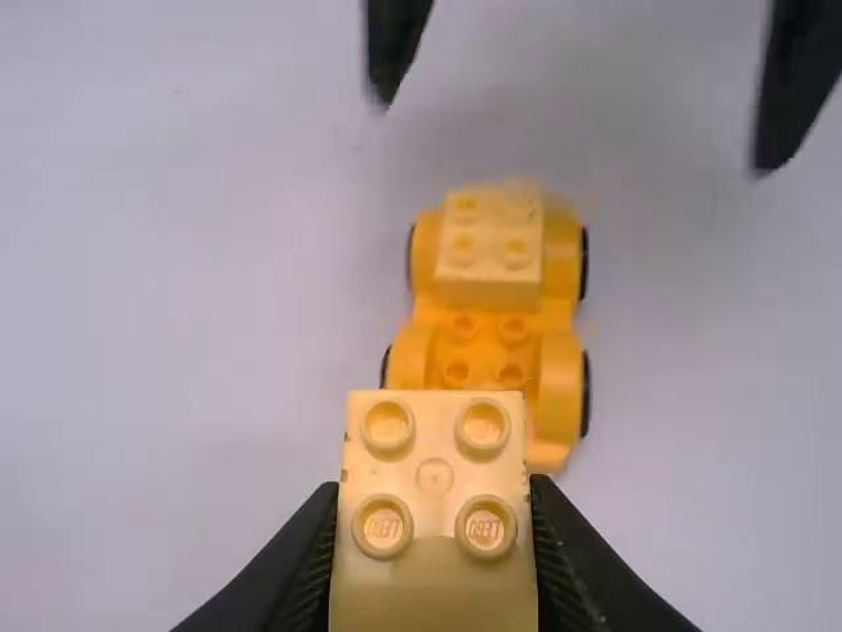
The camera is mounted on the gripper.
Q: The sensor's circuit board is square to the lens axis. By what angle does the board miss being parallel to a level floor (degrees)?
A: 32
